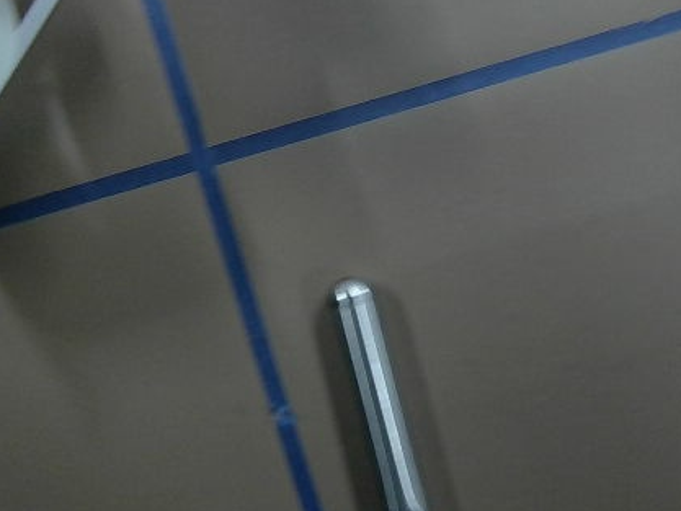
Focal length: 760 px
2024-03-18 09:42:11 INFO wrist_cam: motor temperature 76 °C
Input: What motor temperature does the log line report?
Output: 76 °C
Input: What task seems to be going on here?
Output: The camera seems to be viewing a taped surface, perhaps to pick something up, but the exact task isn't clear.
Input: Depth of the spot at (497, 493) from the viewer?
Output: 15.3 in
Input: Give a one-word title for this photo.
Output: Workspace
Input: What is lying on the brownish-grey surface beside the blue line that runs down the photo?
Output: A shiny silver metal bar with a rounded end is lying next to the blue line.
